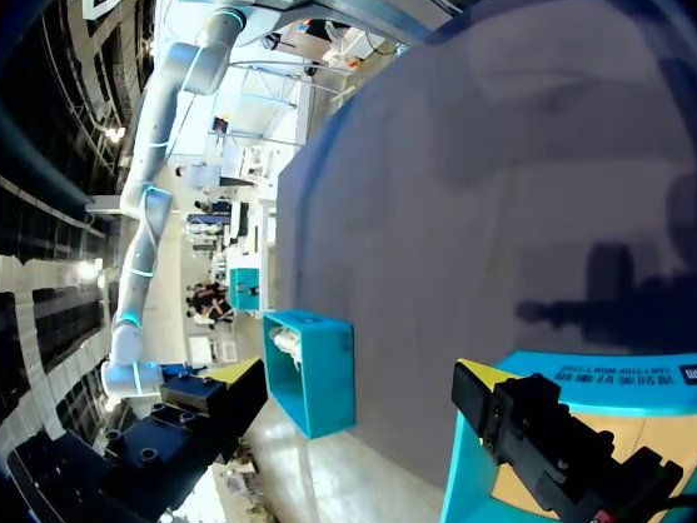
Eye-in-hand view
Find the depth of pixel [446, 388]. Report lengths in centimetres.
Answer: 39.4 cm
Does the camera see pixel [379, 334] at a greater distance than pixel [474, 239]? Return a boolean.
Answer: true
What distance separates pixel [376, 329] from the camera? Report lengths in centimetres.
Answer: 56.4 cm
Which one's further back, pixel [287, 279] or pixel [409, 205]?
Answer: pixel [287, 279]
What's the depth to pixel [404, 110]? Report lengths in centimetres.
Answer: 49.1 cm
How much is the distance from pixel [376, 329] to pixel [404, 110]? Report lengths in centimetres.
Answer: 48.1 cm
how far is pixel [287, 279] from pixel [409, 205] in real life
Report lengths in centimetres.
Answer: 70.8 cm
